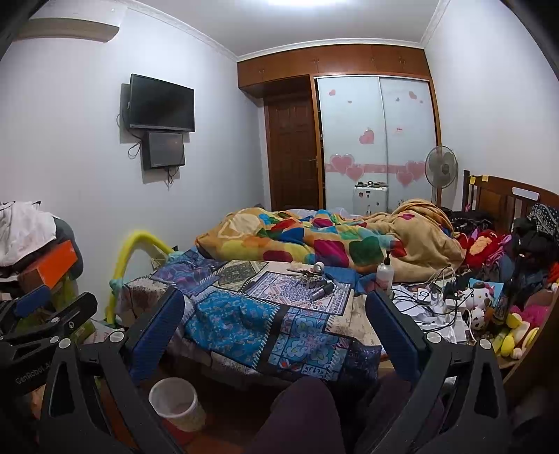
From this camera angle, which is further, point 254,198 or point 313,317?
point 254,198

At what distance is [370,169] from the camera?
88.47 inches

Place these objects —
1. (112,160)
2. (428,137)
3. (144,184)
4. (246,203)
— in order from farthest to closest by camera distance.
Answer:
1. (246,203)
2. (428,137)
3. (144,184)
4. (112,160)

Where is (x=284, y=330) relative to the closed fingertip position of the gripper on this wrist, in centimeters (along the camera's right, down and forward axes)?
(3.0, 23.4, 41.3)

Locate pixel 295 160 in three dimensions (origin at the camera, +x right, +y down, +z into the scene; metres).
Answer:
(0.339, -1.069, 3.131)

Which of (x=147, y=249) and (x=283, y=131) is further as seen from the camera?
(x=283, y=131)

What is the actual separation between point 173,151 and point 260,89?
1865mm

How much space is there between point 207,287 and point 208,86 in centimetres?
217.3

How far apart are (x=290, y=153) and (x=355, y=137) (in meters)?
1.16

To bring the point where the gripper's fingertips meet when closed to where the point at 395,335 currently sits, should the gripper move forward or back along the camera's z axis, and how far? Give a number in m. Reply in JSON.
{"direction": "back", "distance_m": 0.047}

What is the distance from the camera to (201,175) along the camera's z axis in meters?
2.00

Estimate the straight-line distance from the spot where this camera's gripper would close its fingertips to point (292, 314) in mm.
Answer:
478

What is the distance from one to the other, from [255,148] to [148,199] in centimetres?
205.5

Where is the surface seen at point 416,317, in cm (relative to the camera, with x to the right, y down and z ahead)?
(47.4, 28.5, 55.6)

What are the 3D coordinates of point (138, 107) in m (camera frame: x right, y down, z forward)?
(-0.935, -0.863, 1.103)

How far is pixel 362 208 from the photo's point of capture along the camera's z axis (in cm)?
207.0

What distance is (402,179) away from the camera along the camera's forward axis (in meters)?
2.15

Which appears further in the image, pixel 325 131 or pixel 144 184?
pixel 325 131

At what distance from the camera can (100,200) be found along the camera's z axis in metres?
1.02

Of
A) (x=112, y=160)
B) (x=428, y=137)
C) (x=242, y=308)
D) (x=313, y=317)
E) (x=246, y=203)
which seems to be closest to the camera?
(x=313, y=317)

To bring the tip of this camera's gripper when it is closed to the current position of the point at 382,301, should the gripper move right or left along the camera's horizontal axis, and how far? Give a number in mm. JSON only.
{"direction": "right", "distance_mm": 59}

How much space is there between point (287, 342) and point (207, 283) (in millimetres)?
390

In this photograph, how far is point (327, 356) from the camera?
471mm

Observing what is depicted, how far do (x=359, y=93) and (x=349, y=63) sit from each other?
16.97 inches

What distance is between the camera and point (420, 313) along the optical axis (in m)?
0.57

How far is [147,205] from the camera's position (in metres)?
1.42

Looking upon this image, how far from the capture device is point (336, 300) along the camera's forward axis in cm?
60.2
